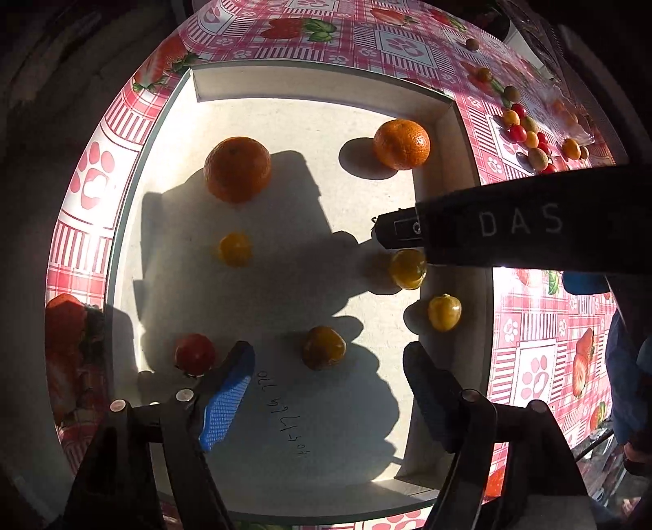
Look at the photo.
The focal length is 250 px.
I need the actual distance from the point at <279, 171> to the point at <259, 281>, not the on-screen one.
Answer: Just about 2.8 inches.
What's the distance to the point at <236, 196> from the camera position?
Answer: About 4.9 inches.
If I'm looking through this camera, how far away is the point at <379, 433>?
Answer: Maybe 5.4 inches.
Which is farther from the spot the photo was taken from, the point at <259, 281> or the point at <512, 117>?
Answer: The point at <512, 117>, I'd say.
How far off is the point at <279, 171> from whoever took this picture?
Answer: That's 5.9 inches.
